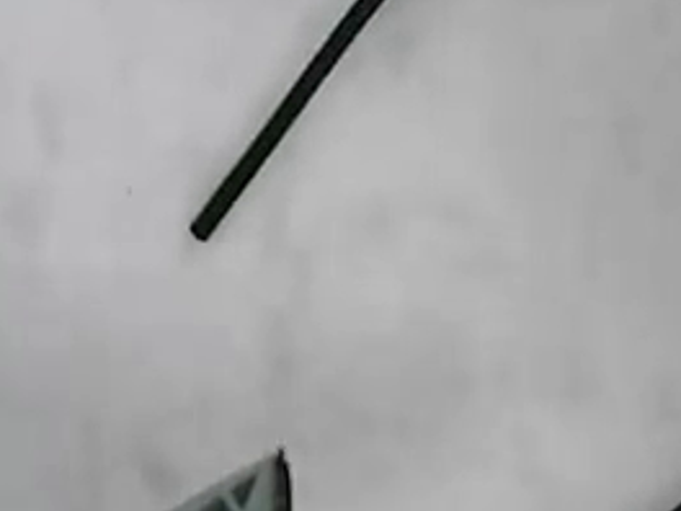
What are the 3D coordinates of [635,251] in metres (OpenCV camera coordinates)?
(0.039, -0.001, 0.155)

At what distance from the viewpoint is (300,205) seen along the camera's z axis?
0.531 feet

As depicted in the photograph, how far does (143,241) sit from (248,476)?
0.171ft

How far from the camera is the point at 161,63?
0.17 metres

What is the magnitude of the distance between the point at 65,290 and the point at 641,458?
83 mm

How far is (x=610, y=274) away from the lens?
0.16 meters

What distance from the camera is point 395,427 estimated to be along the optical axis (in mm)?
159

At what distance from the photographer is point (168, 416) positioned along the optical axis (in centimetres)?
16.4

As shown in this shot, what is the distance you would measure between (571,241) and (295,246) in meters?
0.04

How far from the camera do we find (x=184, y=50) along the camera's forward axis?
16.5cm

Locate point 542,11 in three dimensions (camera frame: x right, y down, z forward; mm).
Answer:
(27, -33, 158)

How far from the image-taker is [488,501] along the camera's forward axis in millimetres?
157

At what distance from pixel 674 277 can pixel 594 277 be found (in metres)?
0.01

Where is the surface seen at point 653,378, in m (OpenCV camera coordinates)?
(0.041, 0.016, 0.155)

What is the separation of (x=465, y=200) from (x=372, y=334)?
0.073ft

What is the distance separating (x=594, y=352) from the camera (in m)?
0.16

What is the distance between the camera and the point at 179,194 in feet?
0.54

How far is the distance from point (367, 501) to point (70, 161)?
2.51 inches
